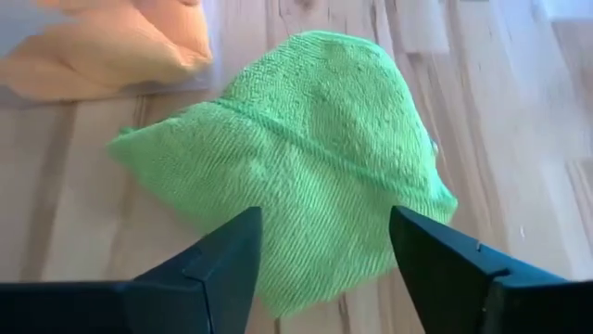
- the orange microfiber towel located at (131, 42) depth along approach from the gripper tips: 7.8 cm
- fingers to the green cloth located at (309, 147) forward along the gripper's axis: 4.7 cm
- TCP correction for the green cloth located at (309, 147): 0.7 cm to the left, 1.3 cm up
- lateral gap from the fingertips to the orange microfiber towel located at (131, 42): 10.2 cm to the left
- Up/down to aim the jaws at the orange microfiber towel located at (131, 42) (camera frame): up
